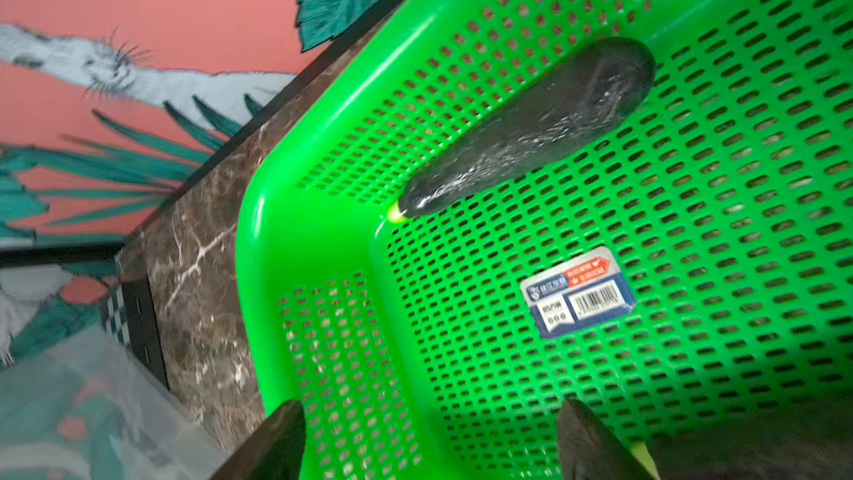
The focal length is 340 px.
> If the gripper pushed the eggplant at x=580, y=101 sideways away from itself, which way would the eggplant slide, right or left, from the camera's view?
right
> Were the eggplant dragged directly toward the gripper, would it drift right or left in this view?
left
> Which way should I slide the picture under the crop box to centre the green basket at x=751, y=192, right or left?
left
